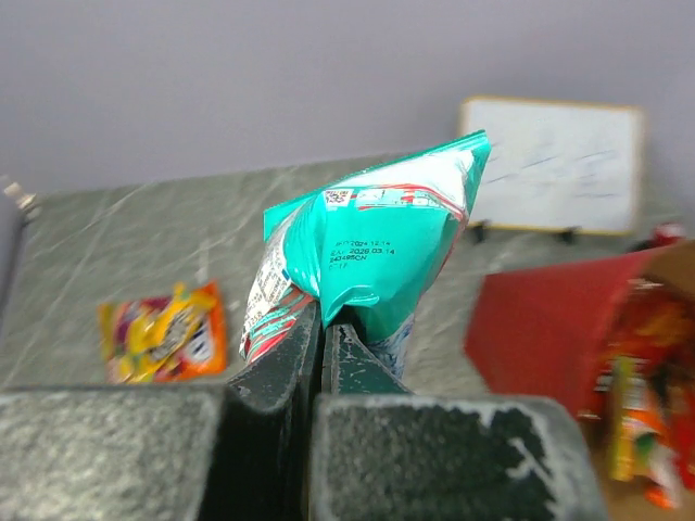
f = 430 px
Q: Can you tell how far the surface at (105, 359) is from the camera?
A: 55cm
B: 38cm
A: A
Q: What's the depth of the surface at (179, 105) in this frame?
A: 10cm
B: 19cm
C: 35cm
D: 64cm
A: D
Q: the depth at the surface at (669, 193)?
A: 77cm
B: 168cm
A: A
